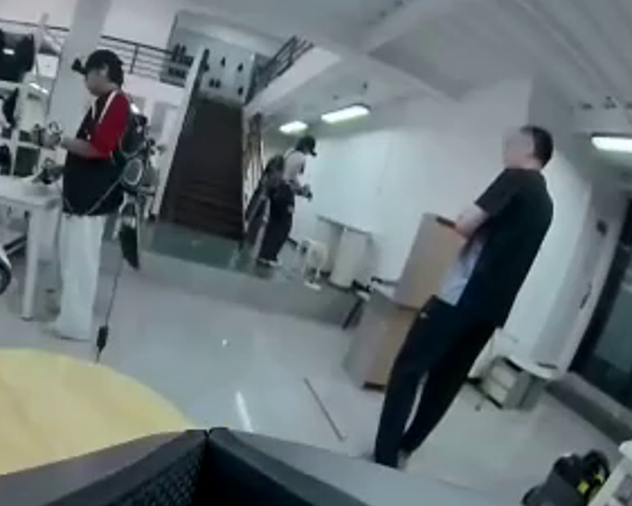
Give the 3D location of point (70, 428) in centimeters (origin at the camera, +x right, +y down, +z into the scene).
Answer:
(-35.4, 27.2, 38.9)

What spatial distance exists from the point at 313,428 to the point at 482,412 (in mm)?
1847

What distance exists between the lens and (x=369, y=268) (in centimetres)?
445.0

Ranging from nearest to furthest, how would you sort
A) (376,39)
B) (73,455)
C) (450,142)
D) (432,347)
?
(73,455) < (432,347) < (376,39) < (450,142)

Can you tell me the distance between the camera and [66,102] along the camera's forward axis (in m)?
2.215

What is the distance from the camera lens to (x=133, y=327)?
7.084ft

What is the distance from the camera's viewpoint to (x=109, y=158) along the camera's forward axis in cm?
152.8

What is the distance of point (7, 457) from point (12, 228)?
306.4cm

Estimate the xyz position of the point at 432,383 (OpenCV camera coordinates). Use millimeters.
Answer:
(628, 664, 1752)

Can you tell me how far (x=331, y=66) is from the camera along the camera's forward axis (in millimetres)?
3576

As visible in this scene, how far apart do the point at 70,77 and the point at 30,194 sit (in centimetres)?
138.9

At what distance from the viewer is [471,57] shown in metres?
3.018

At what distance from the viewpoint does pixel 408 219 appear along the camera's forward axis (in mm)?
4046

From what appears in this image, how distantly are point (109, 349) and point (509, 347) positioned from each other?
11.894 feet

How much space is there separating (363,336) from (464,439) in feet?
3.534

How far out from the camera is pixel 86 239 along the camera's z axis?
1601mm

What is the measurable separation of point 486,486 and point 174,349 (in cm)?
220.0

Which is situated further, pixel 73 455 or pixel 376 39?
pixel 376 39

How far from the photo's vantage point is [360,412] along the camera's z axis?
7.367ft

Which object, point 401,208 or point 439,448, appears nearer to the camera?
point 439,448

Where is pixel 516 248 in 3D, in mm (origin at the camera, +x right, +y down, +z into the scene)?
(926, -23, 1560)

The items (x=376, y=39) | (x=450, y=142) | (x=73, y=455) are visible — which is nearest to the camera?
(x=73, y=455)

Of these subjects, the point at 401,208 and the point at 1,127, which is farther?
the point at 401,208
